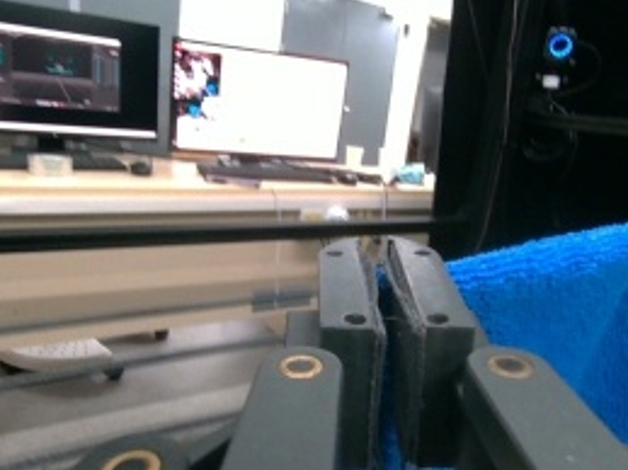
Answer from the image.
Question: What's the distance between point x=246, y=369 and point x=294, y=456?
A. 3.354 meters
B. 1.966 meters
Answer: B.

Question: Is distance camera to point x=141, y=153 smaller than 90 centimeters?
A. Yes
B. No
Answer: B.

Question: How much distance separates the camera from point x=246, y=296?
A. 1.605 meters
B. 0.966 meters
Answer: A.

